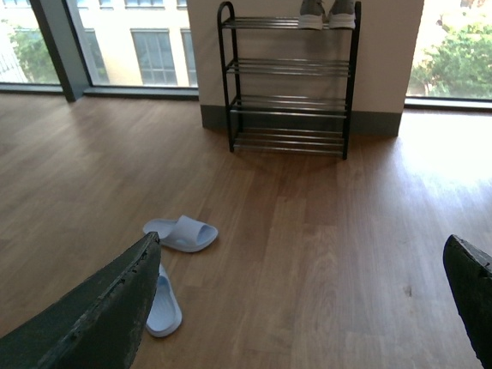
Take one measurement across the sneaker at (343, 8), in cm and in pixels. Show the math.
Physical size ≈ 7.4 cm
Endpoints: (331, 8), (353, 8)
Size in the image = 353 - 331 = 22 px
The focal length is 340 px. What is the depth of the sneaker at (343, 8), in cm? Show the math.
Distance = focal length × physical size / size in the image = 340 × 7.4 / 22 = 114.4 cm
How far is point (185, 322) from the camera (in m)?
0.736
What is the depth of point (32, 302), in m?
0.776
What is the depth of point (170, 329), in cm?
71.4
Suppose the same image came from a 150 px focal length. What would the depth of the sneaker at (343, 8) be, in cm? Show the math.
Distance = focal length × physical size / size in the image = 150 × 7.4 / 22 = 50.5 cm
